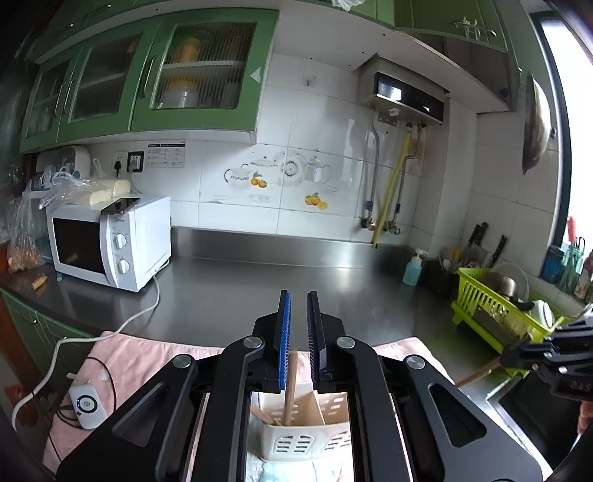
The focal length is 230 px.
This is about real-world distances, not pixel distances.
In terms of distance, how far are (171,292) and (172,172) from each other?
48.0 centimetres

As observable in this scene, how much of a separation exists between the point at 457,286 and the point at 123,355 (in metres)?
1.133

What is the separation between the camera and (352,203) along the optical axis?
966 mm

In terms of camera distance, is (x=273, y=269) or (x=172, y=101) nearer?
(x=172, y=101)

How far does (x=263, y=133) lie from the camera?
32.18 inches

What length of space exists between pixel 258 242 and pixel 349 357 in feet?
2.868

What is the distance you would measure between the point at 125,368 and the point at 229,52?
2.682 feet

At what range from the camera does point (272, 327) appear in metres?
0.094

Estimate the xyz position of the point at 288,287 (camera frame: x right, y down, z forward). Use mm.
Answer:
(-36, 165, 772)

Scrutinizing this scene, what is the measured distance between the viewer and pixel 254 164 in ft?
2.789

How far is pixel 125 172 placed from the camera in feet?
2.417

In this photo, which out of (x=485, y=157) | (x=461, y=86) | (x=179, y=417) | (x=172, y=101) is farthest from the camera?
(x=485, y=157)

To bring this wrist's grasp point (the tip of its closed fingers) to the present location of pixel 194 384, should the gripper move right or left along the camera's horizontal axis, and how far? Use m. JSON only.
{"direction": "left", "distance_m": 0.036}

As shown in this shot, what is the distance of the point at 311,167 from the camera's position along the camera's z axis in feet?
2.929

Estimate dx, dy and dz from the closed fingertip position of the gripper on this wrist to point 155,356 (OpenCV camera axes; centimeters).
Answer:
(-29.0, 20.2, 21.9)

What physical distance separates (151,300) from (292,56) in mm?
1032

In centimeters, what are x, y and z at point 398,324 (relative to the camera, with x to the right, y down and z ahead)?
(30.4, 25.9, 62.0)

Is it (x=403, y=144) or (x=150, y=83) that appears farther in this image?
(x=403, y=144)

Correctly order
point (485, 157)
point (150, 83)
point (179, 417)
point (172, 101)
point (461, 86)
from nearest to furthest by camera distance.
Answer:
1. point (179, 417)
2. point (150, 83)
3. point (172, 101)
4. point (461, 86)
5. point (485, 157)

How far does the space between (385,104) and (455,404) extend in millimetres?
923

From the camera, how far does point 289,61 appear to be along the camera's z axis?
28.88 inches

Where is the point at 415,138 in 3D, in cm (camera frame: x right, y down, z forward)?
(52.7, -45.7, 86.2)

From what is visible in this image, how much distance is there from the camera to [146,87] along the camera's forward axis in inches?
16.38

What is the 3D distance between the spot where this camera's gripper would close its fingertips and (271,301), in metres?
0.568

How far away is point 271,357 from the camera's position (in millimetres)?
77

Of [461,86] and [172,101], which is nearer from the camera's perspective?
[172,101]

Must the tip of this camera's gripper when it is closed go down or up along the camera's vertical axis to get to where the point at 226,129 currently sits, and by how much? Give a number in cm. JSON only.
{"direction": "up", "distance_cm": 31.5}
